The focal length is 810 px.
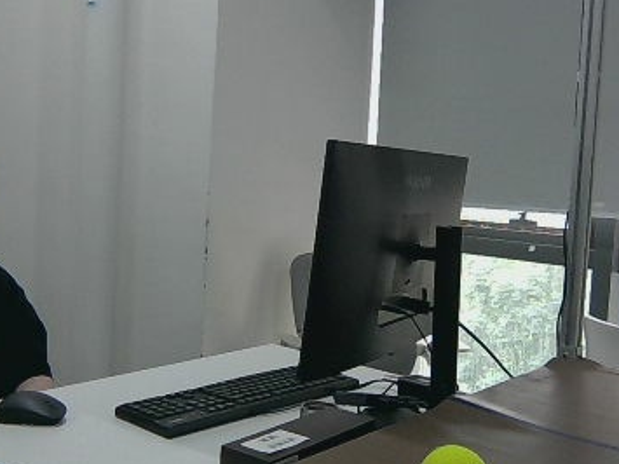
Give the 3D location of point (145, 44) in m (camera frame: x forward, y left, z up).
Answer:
(2.568, 0.515, 0.591)

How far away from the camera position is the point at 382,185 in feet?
3.80

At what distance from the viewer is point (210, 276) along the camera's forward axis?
2.46 metres

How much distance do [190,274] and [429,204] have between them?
129.9 centimetres

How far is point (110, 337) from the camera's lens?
104.35 inches

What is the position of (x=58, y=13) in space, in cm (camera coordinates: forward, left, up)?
(268.9, 82.4, 72.0)

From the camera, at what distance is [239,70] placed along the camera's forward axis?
2.49 metres

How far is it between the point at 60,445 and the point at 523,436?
25.15 inches

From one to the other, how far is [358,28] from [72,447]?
213.7 cm

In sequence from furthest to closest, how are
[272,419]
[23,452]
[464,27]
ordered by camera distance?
1. [464,27]
2. [272,419]
3. [23,452]

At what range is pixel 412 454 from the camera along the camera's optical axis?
0.89m

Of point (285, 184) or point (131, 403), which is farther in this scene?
point (285, 184)

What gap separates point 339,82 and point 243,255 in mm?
751

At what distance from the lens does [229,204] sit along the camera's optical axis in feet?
8.21

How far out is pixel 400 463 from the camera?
867mm

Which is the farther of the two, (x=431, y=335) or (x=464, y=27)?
(x=464, y=27)

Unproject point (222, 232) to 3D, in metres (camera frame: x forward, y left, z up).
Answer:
(2.483, 0.265, -0.003)

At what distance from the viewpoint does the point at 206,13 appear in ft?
7.95

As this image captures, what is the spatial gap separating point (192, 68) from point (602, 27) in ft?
4.61

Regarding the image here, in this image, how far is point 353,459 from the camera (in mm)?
872

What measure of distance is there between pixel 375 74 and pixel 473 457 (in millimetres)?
2460

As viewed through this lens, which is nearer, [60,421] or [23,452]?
[23,452]

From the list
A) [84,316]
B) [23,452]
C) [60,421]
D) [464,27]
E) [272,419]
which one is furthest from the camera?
[464,27]
